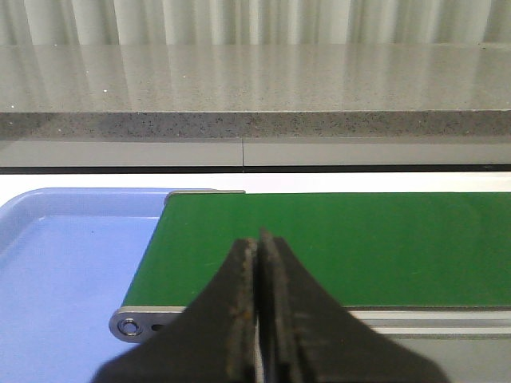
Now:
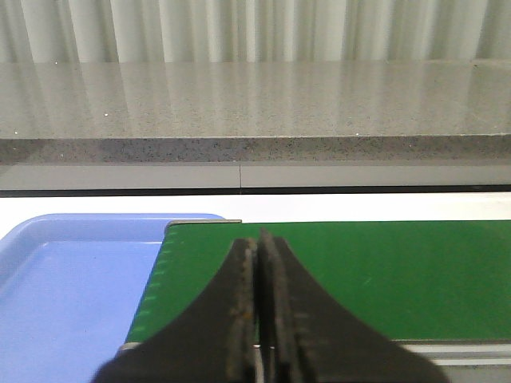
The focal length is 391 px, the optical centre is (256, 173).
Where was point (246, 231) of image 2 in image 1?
[248, 202]
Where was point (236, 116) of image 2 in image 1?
[239, 93]
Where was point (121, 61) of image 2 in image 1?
[122, 43]
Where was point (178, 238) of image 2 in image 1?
[177, 209]
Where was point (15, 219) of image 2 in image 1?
[11, 195]
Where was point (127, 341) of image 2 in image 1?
[122, 307]
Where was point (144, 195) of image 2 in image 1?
[144, 173]
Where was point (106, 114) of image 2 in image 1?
[105, 90]
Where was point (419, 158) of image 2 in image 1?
[429, 135]
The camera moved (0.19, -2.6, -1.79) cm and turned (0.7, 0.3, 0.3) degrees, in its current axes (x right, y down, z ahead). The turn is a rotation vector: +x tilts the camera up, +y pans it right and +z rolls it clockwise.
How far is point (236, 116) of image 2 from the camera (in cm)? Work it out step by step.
In image 1: (239, 93)
Lens distortion: small
Corrected for the turn = (239, 93) rotated by (-0.7, -0.3, -0.3) degrees = (237, 98)
Disparity in y = 98 − 116 = -18 px
Pixels from centre = 98 − 173 = -75 px
Depth = (focal length × move down − pixels from centre × move ahead) ÷ disparity = (391 × (-2.6) − (-75) × (-1.79)) ÷ (-18) = (-1016.6 − 134.25) ÷ (-18) = -1150.85 ÷ (-18) = 63.9 cm
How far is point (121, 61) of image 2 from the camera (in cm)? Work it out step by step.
In image 1: (122, 43)
Lens distortion: small
Corrected for the turn = (122, 43) rotated by (-0.7, -0.3, -0.3) degrees = (120, 49)
Disparity in y = 49 − 61 = -12 px
Pixels from centre = 49 − 173 = -124 px
Depth = (focal length × move down − pixels from centre × move ahead) ÷ disparity = (391 × (-2.6) − (-124) × (-1.79)) ÷ (-12) = (-1016.6 − 221.96) ÷ (-12) = -1238.56 ÷ (-12) = 103.2 cm
